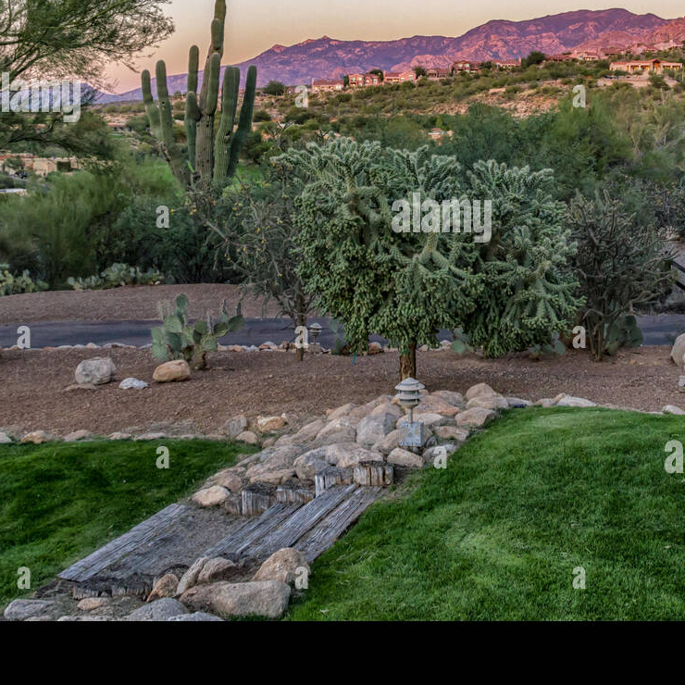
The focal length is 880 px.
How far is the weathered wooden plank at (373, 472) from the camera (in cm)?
585.9
